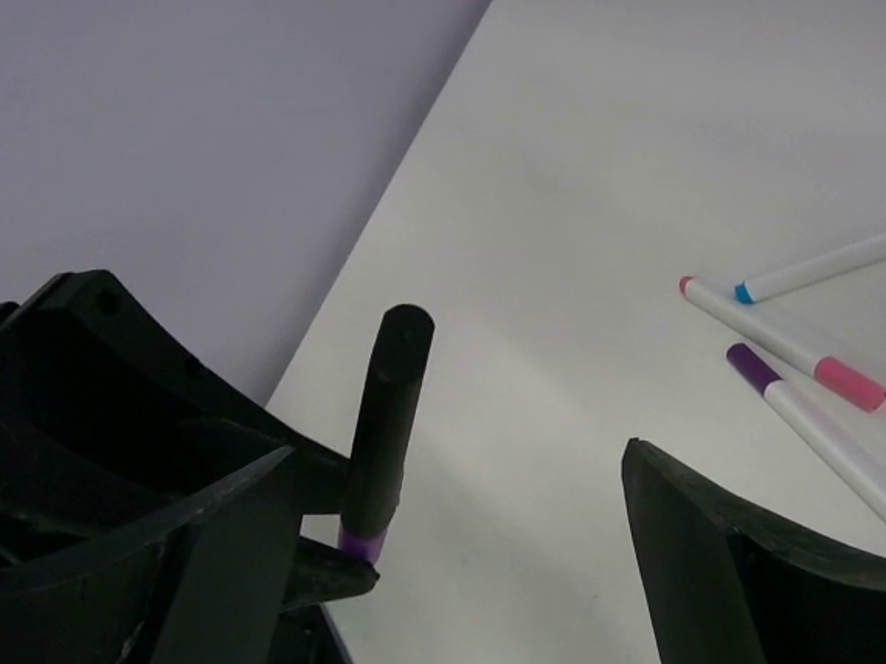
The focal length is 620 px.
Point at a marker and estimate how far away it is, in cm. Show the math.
Location: (773, 334)
Opposite edges: (683, 278), (882, 403)
Apparent span = sqrt((882 - 683)^2 + (403 - 278)^2) = 235 px
Physical span ≈ 11.9 cm
Depth = focal length * physical span / apparent span = 620 * 11.9 / 235 = 31.4 cm
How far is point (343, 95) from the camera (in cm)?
55.8
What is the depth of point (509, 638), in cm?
37.8
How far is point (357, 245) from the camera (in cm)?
62.0
